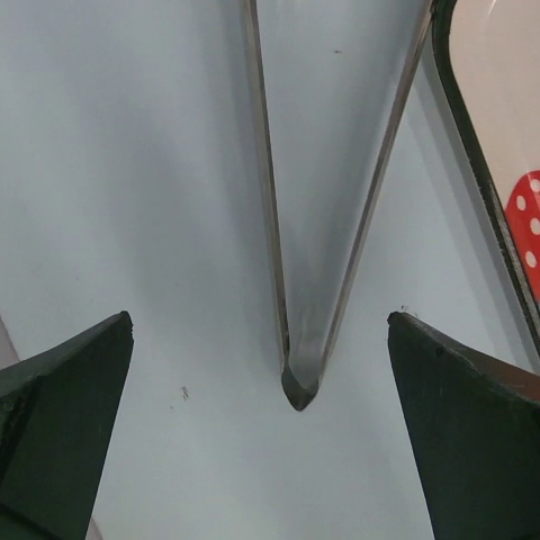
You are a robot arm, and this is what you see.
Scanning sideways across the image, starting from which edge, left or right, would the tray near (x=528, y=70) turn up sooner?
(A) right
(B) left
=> (A)
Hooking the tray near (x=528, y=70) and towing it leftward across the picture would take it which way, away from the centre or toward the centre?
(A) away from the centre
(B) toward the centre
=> (B)
